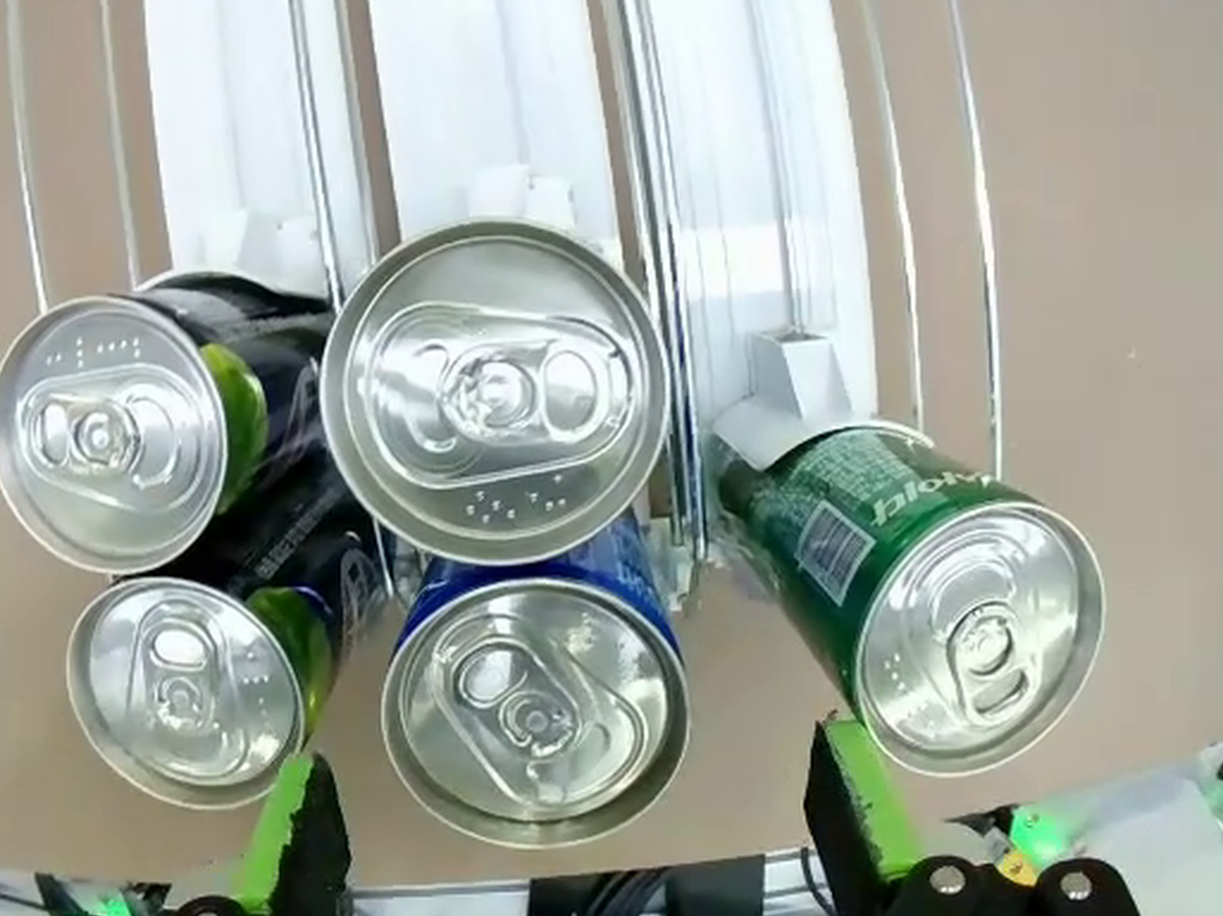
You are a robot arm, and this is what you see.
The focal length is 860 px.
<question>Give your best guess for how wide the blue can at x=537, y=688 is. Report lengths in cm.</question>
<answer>5.0 centimetres</answer>
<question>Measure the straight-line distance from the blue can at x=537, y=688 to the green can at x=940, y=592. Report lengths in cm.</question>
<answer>6.8 centimetres</answer>
